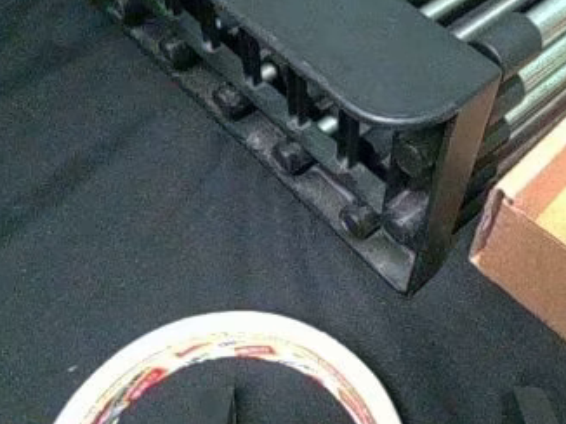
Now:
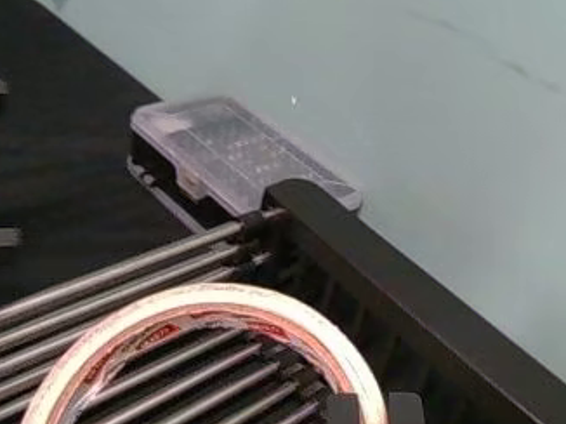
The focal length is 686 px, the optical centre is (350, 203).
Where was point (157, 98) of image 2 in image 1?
out of view
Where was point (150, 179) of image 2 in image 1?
out of view
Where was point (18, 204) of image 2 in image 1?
out of view
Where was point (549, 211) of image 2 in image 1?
out of view
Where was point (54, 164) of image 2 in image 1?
out of view
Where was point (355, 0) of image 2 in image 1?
out of view
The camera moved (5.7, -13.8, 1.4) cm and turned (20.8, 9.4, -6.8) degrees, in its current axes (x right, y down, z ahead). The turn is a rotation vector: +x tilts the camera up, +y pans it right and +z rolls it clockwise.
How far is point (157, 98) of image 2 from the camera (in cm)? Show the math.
Same point in image 1: out of view, so can't triangulate
Estimated depth ≈ 62.8 cm
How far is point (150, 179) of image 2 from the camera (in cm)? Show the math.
Same point in image 1: out of view, so can't triangulate
Estimated depth ≈ 49.3 cm
